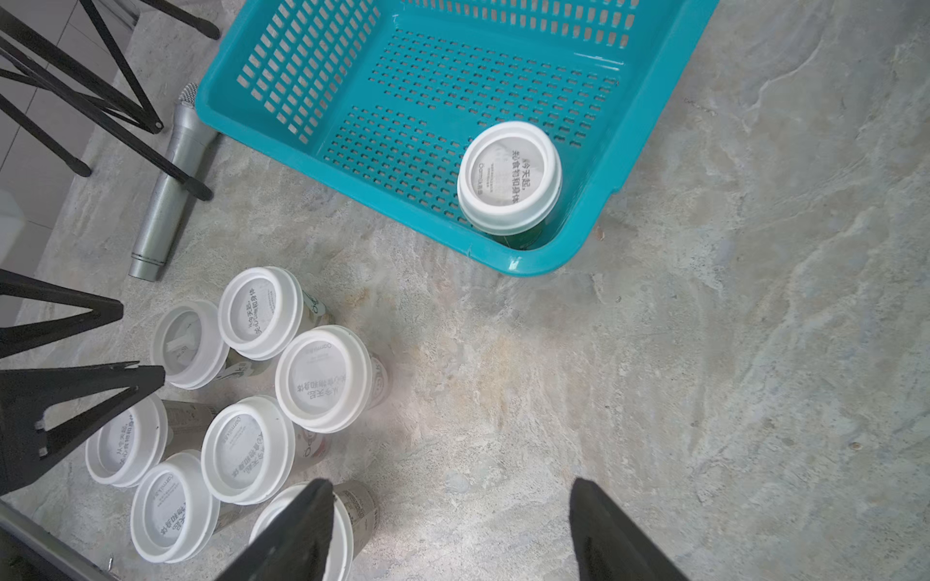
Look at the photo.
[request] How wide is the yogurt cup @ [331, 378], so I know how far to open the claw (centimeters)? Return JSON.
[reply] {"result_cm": 7.2}
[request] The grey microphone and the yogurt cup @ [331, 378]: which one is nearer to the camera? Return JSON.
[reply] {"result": "yogurt cup"}
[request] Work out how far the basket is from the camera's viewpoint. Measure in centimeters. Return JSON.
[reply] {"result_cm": 38.3}
